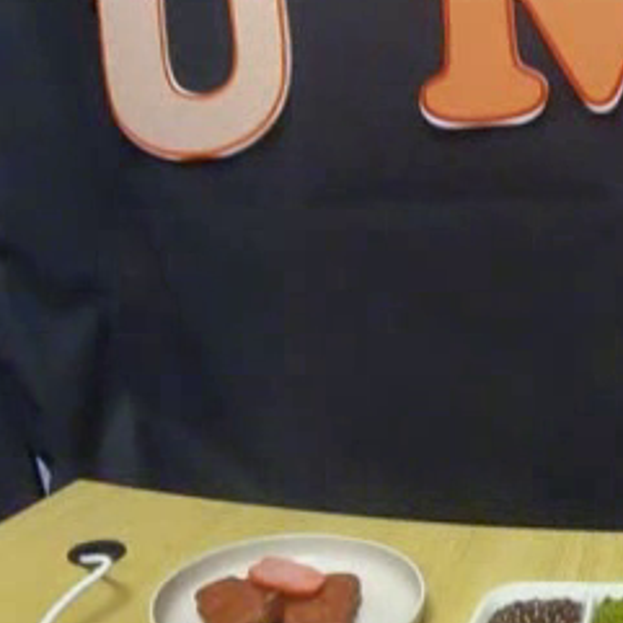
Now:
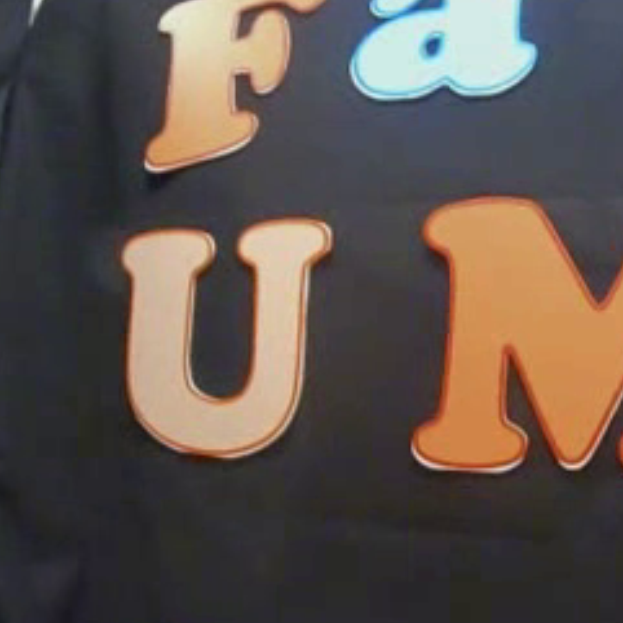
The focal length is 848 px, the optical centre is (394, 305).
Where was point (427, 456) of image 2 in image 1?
[439, 114]
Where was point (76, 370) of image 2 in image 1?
[56, 106]
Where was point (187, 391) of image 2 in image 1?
[171, 92]
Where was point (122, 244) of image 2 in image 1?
out of view
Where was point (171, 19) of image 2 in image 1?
out of view
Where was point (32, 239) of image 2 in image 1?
out of view
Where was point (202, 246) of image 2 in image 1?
out of view
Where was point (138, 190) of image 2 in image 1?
out of view
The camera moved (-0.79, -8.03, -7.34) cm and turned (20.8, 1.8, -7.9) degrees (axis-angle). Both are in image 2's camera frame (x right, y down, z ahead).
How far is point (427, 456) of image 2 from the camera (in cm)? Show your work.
Match in image 1: (439, 114)
Lens distortion: too large to triangulate
Depth ≈ 90.5 cm
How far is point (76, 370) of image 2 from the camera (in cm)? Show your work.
Match in image 1: (56, 106)
Lens distortion: too large to triangulate
Depth ≈ 115.9 cm
